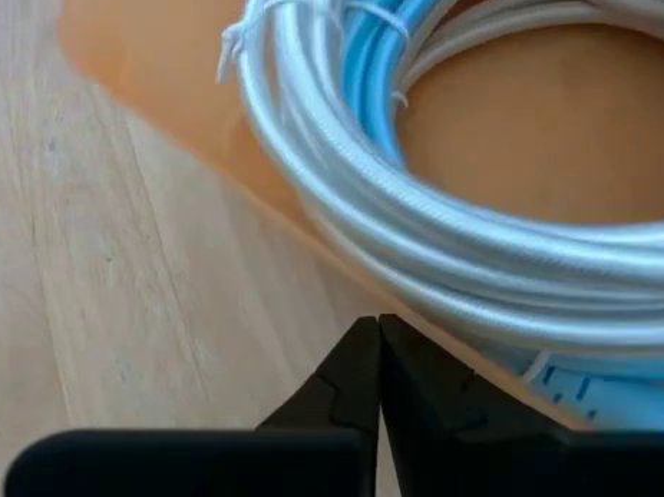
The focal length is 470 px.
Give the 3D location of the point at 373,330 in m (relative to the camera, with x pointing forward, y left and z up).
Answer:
(0.094, -0.008, -0.017)

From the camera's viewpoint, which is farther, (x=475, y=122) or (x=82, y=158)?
(x=82, y=158)

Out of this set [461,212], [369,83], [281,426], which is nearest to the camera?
[281,426]

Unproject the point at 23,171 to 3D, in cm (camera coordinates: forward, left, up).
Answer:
(16.7, 11.2, 2.8)

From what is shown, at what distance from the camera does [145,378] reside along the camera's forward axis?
139mm

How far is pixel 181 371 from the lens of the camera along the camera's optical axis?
0.138 m

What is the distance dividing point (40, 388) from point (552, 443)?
0.155 metres

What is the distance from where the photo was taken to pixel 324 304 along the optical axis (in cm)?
13.7

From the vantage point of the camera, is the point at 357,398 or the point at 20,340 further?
the point at 20,340

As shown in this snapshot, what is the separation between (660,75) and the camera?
13.5 cm

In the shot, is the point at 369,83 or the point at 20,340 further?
the point at 20,340

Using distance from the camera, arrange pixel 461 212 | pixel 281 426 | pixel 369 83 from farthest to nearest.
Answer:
1. pixel 369 83
2. pixel 461 212
3. pixel 281 426

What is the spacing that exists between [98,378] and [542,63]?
0.167 meters

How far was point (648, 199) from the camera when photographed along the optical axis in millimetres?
127

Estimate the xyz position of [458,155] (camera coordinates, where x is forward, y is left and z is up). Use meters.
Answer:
(0.139, -0.038, 0.028)

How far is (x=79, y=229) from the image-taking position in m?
0.157

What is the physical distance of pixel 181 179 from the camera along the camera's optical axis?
0.511ft

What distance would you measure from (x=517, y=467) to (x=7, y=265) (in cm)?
17.3

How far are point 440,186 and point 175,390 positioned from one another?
0.099 metres

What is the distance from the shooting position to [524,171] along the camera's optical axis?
5.31 inches

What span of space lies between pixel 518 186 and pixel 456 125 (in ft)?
0.087

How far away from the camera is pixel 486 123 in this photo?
0.140 m

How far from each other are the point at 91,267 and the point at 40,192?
0.037 meters
